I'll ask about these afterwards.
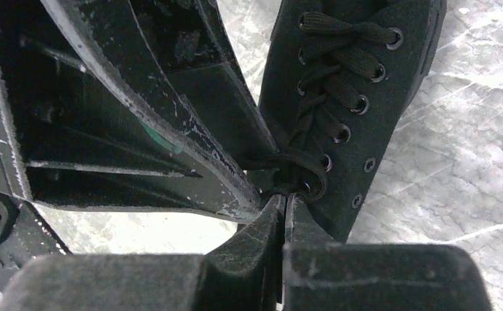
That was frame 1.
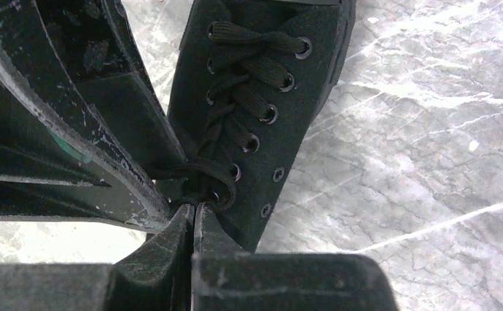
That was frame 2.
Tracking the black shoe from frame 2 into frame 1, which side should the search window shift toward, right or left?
right
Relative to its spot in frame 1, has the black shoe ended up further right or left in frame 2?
left
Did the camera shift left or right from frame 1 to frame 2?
right
